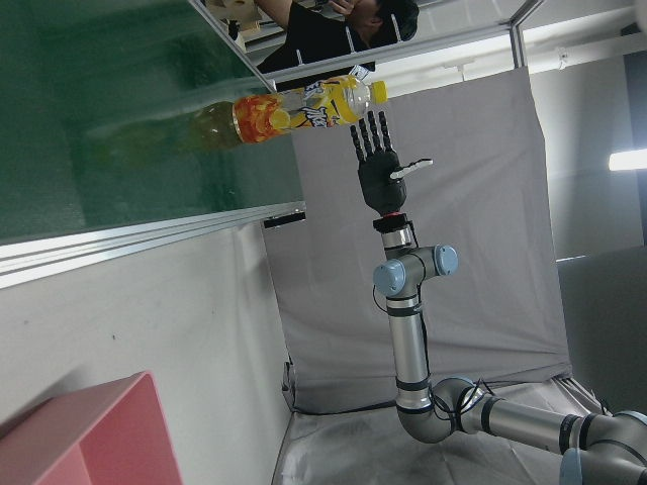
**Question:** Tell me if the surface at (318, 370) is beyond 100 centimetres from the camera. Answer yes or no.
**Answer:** yes

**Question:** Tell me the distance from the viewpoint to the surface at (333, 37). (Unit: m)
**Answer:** Looks like 1.587 metres.

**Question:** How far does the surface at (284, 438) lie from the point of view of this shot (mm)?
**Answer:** Its depth is about 1356 millimetres.

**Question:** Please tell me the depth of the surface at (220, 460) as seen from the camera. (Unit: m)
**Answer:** Maybe 0.882 metres.

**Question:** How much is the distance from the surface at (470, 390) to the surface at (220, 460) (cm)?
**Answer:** My estimate is 63.0 centimetres.

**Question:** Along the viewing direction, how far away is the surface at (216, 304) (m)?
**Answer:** It's about 1.021 metres away.

